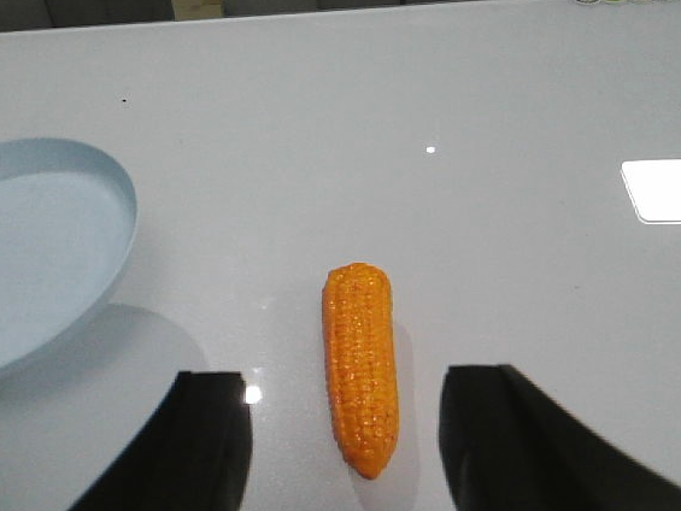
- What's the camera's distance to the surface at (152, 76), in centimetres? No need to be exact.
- 67 centimetres
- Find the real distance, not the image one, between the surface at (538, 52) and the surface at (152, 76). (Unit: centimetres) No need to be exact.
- 43 centimetres
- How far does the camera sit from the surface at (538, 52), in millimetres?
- 645 millimetres
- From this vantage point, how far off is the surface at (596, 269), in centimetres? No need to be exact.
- 43 centimetres
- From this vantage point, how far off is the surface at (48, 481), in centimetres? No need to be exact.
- 35 centimetres
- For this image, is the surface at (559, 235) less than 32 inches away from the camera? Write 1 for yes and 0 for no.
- 1
